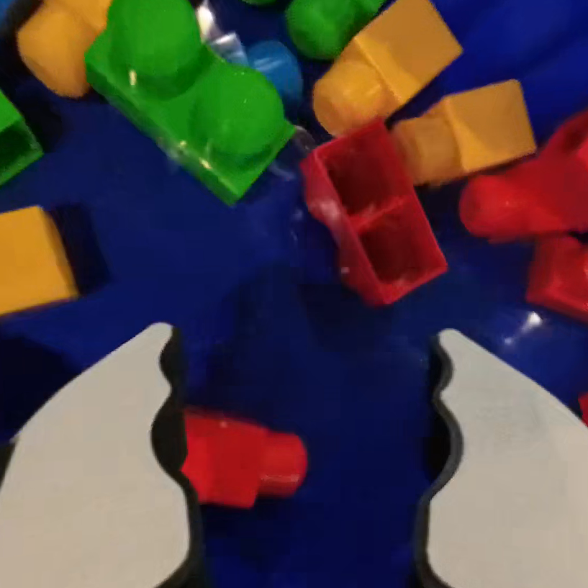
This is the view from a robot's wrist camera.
Operator: Which is the closer of the two, point <222, 363> or point <46, 67>?
A. point <222, 363>
B. point <46, 67>
Robot: B. point <46, 67>
Operator: Out of point <5, 231> and point <165, 436>, which is closer in?
A. point <5, 231>
B. point <165, 436>
Robot: B. point <165, 436>
Operator: Tell me which of point <394, 131> and point <150, 455> sits nearer to the lens.
A. point <150, 455>
B. point <394, 131>
Robot: A. point <150, 455>
Operator: At what distance from the camera does point <286, 172> appear?
A. 26.2 cm
B. 64.7 cm
C. 16.7 cm
D. 41.2 cm
Robot: A. 26.2 cm
Operator: how far between point <165, 436> and point <5, 231>
A. 26.5 cm
B. 52.3 cm
C. 13.5 cm
Robot: C. 13.5 cm
Operator: Distance of point <150, 455> relative to point <394, 131>?
A. 4.9 cm
B. 9.9 cm
C. 40.3 cm
D. 19.9 cm
Robot: D. 19.9 cm
